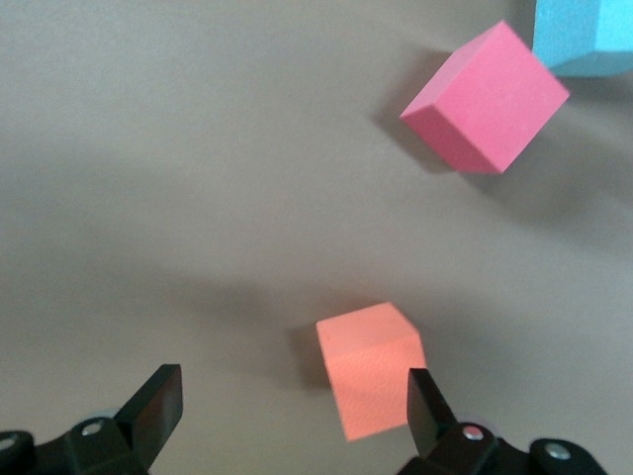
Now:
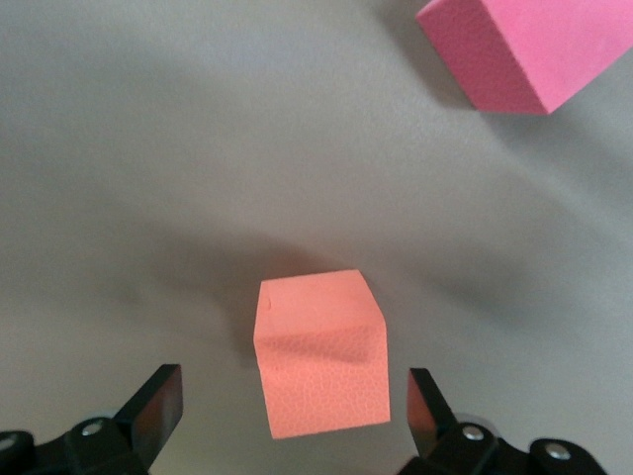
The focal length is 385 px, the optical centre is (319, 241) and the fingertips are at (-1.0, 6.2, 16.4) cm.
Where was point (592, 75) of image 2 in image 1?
[524, 145]
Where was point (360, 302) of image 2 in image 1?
[396, 324]
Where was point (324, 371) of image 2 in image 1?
[379, 380]
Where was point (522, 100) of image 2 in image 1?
[482, 165]
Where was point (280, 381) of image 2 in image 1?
[348, 391]
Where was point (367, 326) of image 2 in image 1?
[405, 340]
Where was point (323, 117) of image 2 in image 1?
[346, 193]
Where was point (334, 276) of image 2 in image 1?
[373, 309]
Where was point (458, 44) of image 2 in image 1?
[432, 133]
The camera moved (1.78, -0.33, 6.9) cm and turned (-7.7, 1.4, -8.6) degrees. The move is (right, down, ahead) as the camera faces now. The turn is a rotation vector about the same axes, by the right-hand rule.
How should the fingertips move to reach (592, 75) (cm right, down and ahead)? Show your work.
In image 1: (524, 145)
Lens distortion: small
With the camera's turn undone = (524, 145) rotated by (7.7, -1.4, 8.6) degrees = (536, 122)
Parallax in x = 536 − 592 = -56 px
Pixels from centre = 536 − 319 = 217 px
Depth = (focal length × move right − pixels from centre × move ahead) / parallax = (385 × 1.78 − 217 × 6.9) / (-56) = (685.3 − 1497.3) / (-56) = -812 / (-56) = 14.5 cm
Right of the camera ≈ 10.4 cm
Down from the camera ≈ -6.4 cm
From the fingertips = (right, down, depth) − fingertips = (10.4, -6.4, 14.5) − (-1.0, 6.2, 16.4) = (11.4, -12.6, -1.9) cm
If I closed now, would that point be between the fingertips? no
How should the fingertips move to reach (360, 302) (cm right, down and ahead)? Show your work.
In image 1: (396, 324)
Lens distortion: small
With the camera's turn undone = (396, 324) rotated by (7.7, -1.4, 8.6) degrees = (376, 281)
Parallax in y = 281 − 302 = -21 px
Pixels from centre = 281 − 241 = 40 px
Depth = (focal length × move down − pixels from centre × move ahead) / parallax = (385 × (-0.33) − 40 × 6.9) / (-21) = (-127.05 − 276) / (-21) = -403.05 / (-21) = 19.2 cm
Right of the camera = (x − centre x) × depth / focal length = (360 − 319) × 19.2 / 385 = 2.0 cm
Down from the camera = (y − centre y) × depth / focal length = (302 − 241) × 19.2 / 385 = 3.0 cm
From the fingertips = (right, down, depth) − fingertips = (2.0, 3.0, 19.2) − (-1.0, 6.2, 16.4) = (3.0, -3.2, 2.8) cm
If I closed now, would that point be between the fingertips? no
